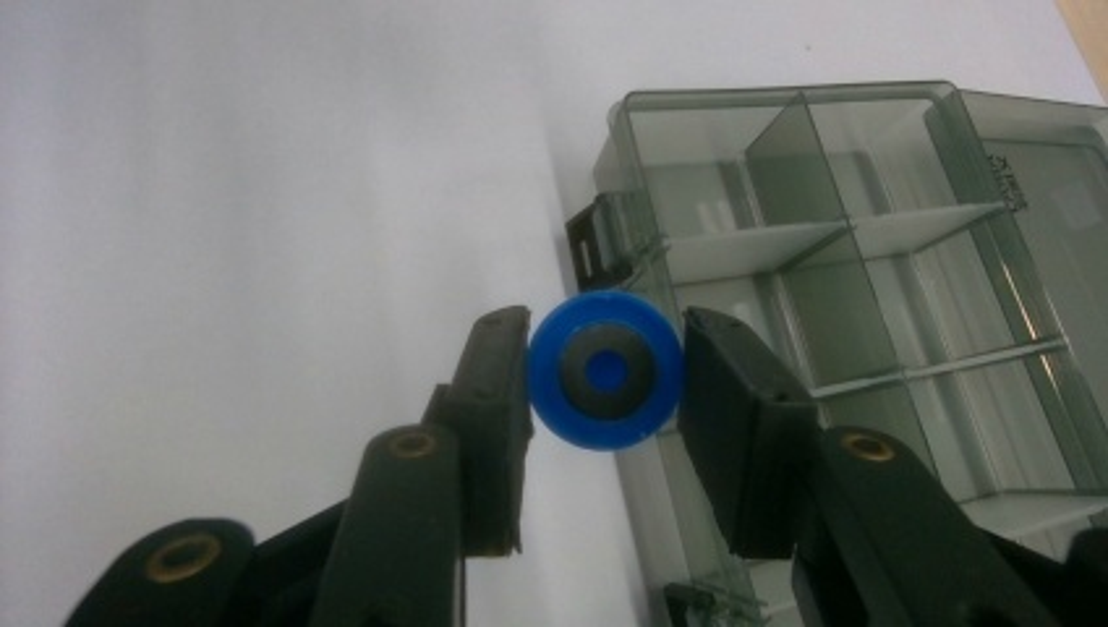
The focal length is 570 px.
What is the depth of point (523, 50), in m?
0.218
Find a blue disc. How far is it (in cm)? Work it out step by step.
Pixel: (597, 306)
Edge pixels: (604, 291), (604, 448)
Size in the image = 448 − 291 = 157 px
Real size ≈ 2.4 cm
Depth = focal length × real size ÷ size in the image = 570 × 2.4 ÷ 157 = 8.7 cm
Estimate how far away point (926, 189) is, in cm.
22.4
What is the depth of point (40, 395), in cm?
15.0
